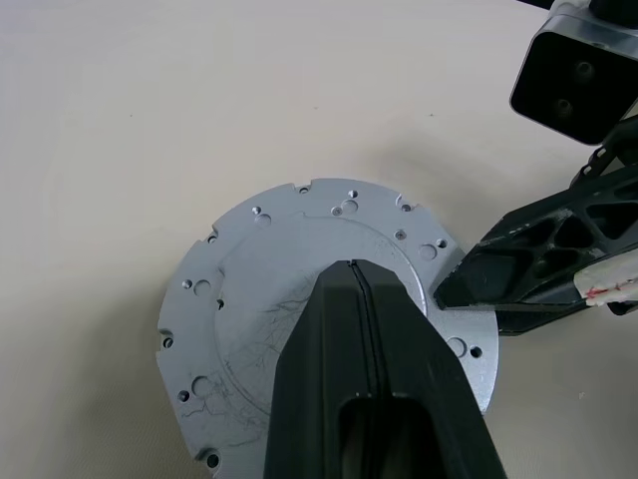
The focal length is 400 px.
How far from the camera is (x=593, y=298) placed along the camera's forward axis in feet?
0.324

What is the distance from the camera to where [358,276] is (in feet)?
0.274

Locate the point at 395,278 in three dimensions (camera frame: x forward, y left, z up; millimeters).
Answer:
(80, -16, -8)

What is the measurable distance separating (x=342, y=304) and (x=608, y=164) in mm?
119

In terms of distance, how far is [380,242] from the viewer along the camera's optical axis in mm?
113

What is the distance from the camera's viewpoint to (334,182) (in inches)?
4.94

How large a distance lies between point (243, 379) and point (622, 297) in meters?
0.100

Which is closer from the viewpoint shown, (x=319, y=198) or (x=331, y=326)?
(x=331, y=326)

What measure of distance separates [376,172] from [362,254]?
99mm

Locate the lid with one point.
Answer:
(299, 298)

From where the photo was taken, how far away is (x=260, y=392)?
3.58 inches

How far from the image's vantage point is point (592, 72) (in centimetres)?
12.1

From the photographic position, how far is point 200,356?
0.095 metres

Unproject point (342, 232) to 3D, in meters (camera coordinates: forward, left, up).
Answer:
(0.114, -0.007, 0.003)

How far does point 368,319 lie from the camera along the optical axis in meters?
0.067

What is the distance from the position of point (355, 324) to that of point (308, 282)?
39 millimetres

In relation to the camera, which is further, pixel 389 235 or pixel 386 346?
pixel 389 235

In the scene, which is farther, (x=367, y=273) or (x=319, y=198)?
(x=319, y=198)
